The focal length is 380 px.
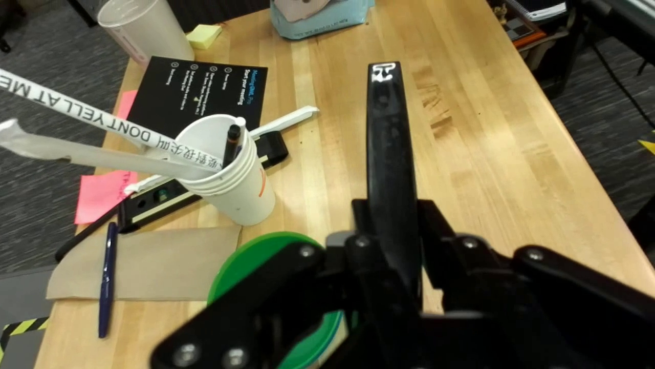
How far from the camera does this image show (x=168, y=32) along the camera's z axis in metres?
0.553

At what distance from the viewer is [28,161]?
2.298m

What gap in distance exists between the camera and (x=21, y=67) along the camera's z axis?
3.136 metres

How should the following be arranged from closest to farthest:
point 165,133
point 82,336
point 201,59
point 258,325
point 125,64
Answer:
point 258,325 → point 82,336 → point 165,133 → point 201,59 → point 125,64

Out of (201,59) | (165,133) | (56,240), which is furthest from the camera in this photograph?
(56,240)

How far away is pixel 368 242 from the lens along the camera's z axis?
4.91 inches

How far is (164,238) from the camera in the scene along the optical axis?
0.441 meters

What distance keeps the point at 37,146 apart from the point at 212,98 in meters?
0.342

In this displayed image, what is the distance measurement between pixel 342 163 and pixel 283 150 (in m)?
0.073

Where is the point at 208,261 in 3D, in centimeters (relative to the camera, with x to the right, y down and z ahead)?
(-13.1, 8.4, 41.0)

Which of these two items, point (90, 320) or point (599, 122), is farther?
point (599, 122)

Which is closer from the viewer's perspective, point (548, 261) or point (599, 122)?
point (548, 261)

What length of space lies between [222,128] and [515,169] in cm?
29.9

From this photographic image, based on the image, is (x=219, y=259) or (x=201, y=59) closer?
(x=219, y=259)

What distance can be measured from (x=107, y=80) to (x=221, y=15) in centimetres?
226.3

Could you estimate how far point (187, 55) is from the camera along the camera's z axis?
1.965 ft

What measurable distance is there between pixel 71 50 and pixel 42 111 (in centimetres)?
73.9

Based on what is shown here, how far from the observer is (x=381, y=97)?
0.584 ft

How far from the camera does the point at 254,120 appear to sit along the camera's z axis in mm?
509

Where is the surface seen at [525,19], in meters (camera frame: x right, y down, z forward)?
(0.660, -0.553, 1.258)

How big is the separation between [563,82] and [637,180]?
1.505 ft

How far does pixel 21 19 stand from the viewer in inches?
145.13

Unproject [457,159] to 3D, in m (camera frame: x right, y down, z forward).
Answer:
(0.140, -0.028, 0.407)
